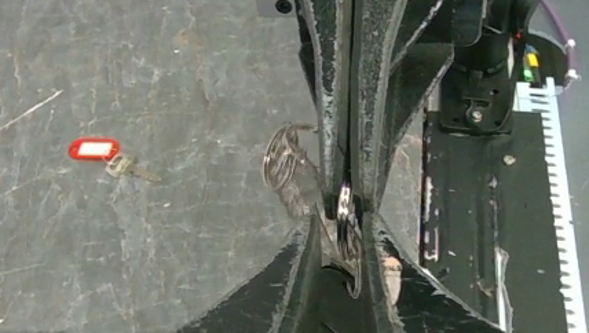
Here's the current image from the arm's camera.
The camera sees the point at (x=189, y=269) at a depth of 504 millimeters.
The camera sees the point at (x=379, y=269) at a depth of 104 millimeters.
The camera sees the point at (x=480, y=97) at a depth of 564 millimeters.
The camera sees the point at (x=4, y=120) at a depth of 608 millimeters.
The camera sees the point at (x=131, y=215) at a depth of 536 millimeters.
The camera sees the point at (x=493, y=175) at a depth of 530 millimeters.
